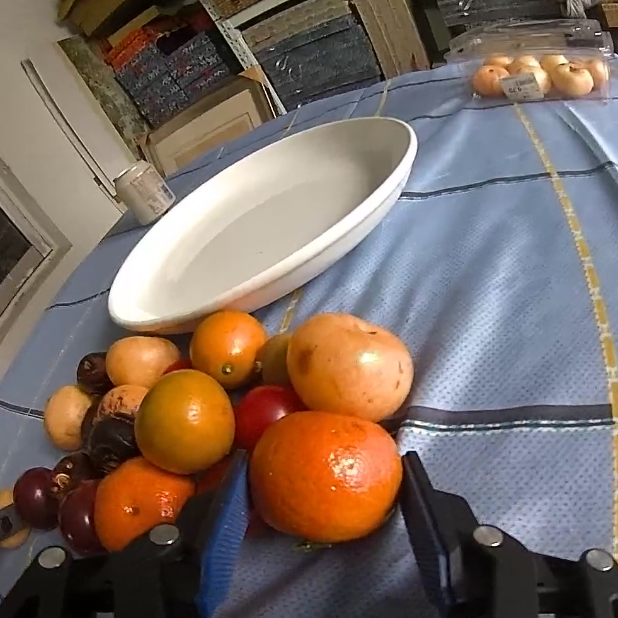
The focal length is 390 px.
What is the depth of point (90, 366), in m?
0.214
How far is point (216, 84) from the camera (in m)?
1.182
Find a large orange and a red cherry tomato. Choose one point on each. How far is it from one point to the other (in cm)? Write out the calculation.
Large orange: at (325, 474), depth ≈ 10.0 cm
Red cherry tomato: at (266, 402), depth ≈ 14.1 cm
Gap across the image ≈ 2.6 cm
Depth gap = 14.1 − 10.0 = 4.1 cm
Distance = √(gap across the image² + depth gap²) = √(2.6² + 4.1²) = 4.9 cm
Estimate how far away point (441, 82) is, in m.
0.381
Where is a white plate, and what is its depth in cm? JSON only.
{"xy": [252, 235], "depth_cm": 28.2}
